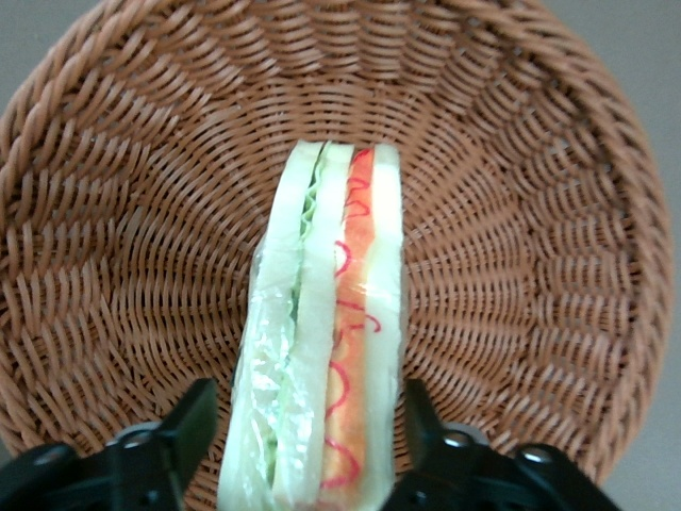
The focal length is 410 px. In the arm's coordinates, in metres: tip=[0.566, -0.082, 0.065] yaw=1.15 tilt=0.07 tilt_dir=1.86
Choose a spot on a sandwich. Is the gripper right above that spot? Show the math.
Sandwich: at (319, 351)
Going straight down, the gripper lands at: (312, 393)
Gap right in the picture ≈ 0.003 m
Gap up in the picture ≈ 0.028 m
Picture right, in the arm's axes = (cos(yaw), sin(yaw)) = (cos(1.15), sin(1.15)) = (0.408, 0.913)
Picture up, in the arm's axes = (-sin(yaw), cos(yaw)) = (-0.913, 0.408)
Move = gap right × picture right + gap up × picture up = 0.003 × (0.408, 0.913) + 0.028 × (-0.913, 0.408) = (-0.024, 0.014) m
Target = tip + move = (0.566, -0.082) + (-0.024, 0.014) = (0.542, -0.068) m
Distance to move = √((-0.024)² + 0.014²) = 0.028 m
Lined up (within 0.02 m)? 0.028 ≥ 0.02, so no
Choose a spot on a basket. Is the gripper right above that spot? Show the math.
Basket: at (511, 212)
Going straight down, the gripper lands at: (312, 393)
Gap right in the picture ≈ 0.104 m
Gap up in the picture ≈ 0.069 m
Picture right, in the arm's axes = (cos(yaw), sin(yaw)) = (cos(1.15), sin(1.15)) = (0.408, 0.913)
Picture up, in the arm's axes = (-sin(yaw), cos(yaw)) = (-0.913, 0.408)
Move = gap right × picture right + gap up × picture up = 0.104 × (0.408, 0.913) + 0.069 × (-0.913, 0.408) = (-0.021, 0.123) m
Target = tip + move = (0.566, -0.082) + (-0.021, 0.123) = (0.545, 0.041) m
Distance to move = √((-0.021)² + 0.123²) = 0.125 m
Lined up (within 0.02 m)? 0.125 ≥ 0.02, so no
